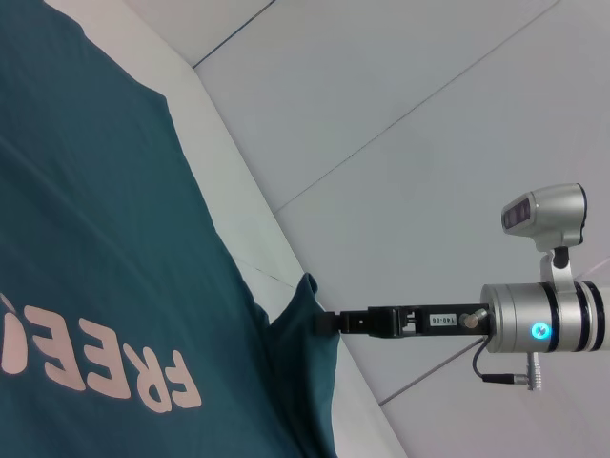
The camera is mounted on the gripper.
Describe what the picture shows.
A silver and black robot arm with a camera mounted on it pinches a dark teal cloth with pale pink lettering, which lies on a white surface.
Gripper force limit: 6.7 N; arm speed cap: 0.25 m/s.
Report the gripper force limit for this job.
The gripper force limit is 6.7 N.
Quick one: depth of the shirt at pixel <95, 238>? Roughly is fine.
Roughly 44cm
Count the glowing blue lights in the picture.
One glowing light.
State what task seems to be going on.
A robot arm seems to be gripping and handling a piece of dark teal fabric, perhaps to fold or straighten it.
